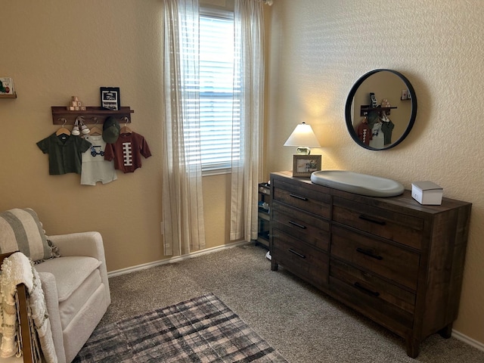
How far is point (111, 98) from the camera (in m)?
2.979
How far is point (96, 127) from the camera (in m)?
2.980
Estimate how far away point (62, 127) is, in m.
2.842
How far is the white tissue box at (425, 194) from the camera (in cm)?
212.1
